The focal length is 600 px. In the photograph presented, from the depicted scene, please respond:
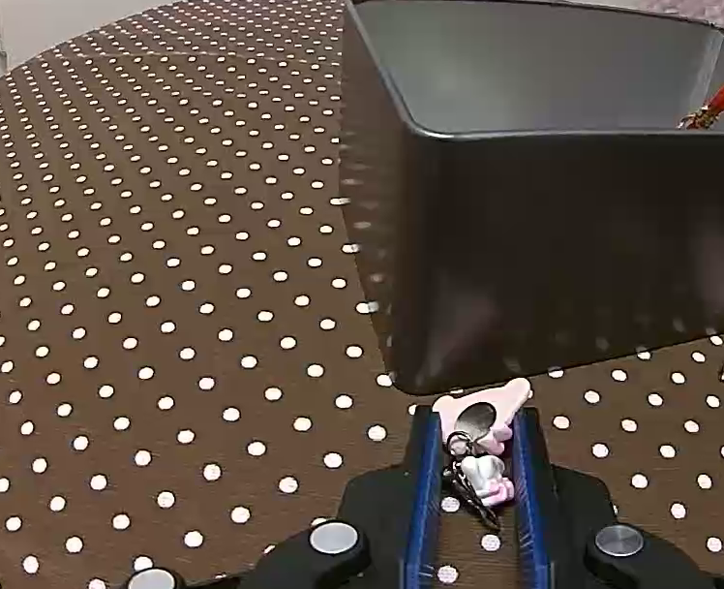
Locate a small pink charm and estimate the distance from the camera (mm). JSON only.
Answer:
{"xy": [481, 454], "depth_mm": 121}

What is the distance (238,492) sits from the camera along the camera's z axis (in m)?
0.120

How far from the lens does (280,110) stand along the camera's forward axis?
0.817 ft

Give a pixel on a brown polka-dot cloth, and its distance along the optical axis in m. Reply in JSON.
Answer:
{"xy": [85, 281], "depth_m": 0.167}

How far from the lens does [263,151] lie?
22.2cm

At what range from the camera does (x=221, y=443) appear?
0.422ft

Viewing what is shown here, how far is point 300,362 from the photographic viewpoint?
0.482 ft

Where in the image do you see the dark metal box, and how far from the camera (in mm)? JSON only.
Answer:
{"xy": [598, 221], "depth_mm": 113}

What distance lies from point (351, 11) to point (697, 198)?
10.1cm

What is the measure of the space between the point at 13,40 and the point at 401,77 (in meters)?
0.943

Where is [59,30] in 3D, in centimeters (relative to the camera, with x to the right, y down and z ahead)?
(-51.5, -41.4, 82.3)

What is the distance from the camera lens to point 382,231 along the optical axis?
12.8 centimetres

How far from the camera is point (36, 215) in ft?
0.630

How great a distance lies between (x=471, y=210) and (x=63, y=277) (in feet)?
0.425

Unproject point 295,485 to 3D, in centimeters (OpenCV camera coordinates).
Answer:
(-1.5, 4.0, 12.2)

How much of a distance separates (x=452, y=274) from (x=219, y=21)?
303 millimetres

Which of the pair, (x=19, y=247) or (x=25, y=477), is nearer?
(x=25, y=477)

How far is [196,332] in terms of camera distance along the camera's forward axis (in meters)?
0.153

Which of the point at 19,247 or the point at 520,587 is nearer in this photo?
the point at 520,587

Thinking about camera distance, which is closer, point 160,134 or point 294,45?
point 160,134
